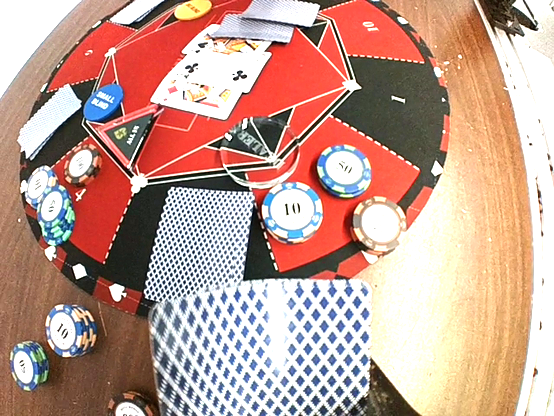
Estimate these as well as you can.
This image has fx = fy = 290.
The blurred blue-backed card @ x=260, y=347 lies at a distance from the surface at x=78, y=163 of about 24.8 centimetres.
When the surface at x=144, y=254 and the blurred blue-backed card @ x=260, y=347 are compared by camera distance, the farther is the surface at x=144, y=254.
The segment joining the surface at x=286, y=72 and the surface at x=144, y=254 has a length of 20.2 centimetres.
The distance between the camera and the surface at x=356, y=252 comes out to 19.7 centimetres.
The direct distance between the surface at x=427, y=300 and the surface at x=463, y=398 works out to 8.6 centimetres.
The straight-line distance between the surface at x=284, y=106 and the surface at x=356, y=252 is 13.6 centimetres.
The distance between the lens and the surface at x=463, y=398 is 16.0 centimetres.
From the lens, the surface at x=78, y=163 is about 21.2 centimetres away.
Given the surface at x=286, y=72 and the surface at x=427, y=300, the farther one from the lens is the surface at x=286, y=72.
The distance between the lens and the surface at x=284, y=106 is 23.8 centimetres.
